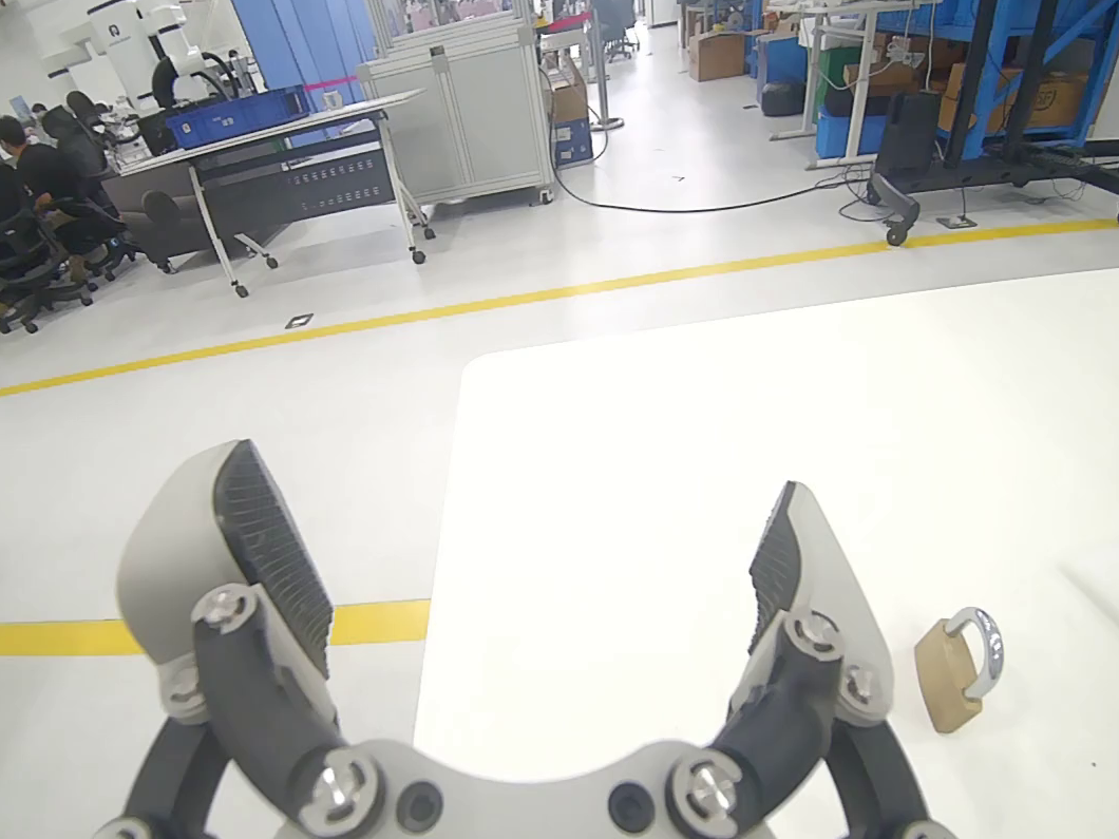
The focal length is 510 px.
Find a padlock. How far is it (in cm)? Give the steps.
Pixel: (950, 679)
Edges: (946, 618), (977, 714)
Span in the image = √((977 - 946)² + (714 - 618)²) = 101 px
Real span ≈ 4.5 cm
Depth = focal length · real span / span in the image = 510 · 4.5 / 101 = 22.7 cm
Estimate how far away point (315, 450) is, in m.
1.655
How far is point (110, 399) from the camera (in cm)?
220.0
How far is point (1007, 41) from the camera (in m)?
2.003
